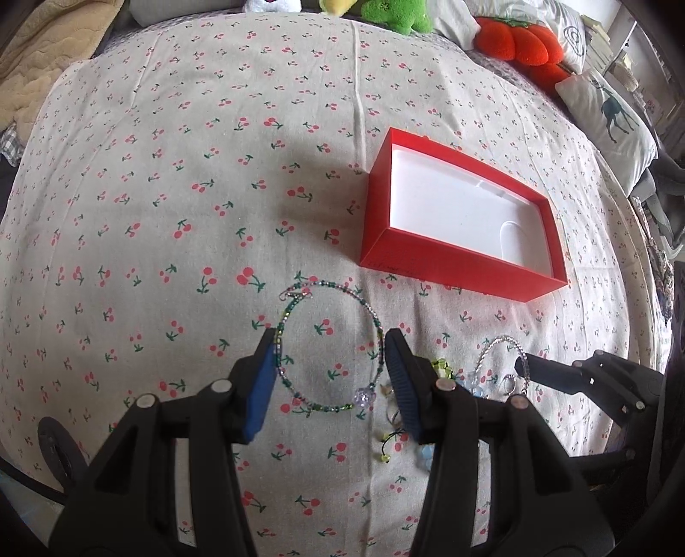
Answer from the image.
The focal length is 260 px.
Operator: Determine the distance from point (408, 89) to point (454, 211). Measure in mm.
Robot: about 209 mm
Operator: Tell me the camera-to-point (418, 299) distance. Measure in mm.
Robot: about 190 mm
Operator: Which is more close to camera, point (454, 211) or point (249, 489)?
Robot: point (249, 489)
